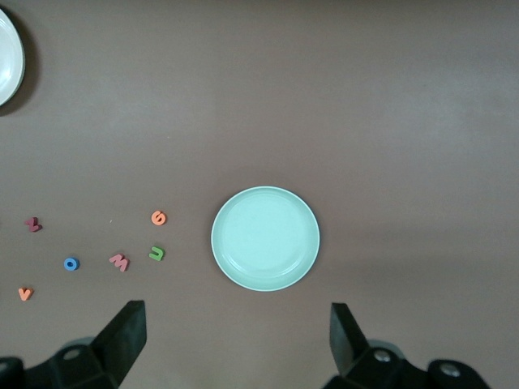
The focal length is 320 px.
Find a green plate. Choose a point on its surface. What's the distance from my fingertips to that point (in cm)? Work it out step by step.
Where the fingertips would meet: at (240, 309), depth ≈ 16.4 cm
Green plate: at (266, 239), depth ≈ 59.5 cm
Ahead = object depth - fingertip depth = 59.5 - 16.4 = 43.1 cm
Right of the fingertips ≈ 2.0 cm
Down from the fingertips ≈ 2.3 cm
Straight-line distance = √(ahead² + right² + down²) = √(43.1² + 2.0² + 2.3²) = 43.2 cm
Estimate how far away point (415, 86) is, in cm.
55.9
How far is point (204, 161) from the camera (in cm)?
58.2
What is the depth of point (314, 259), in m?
0.582
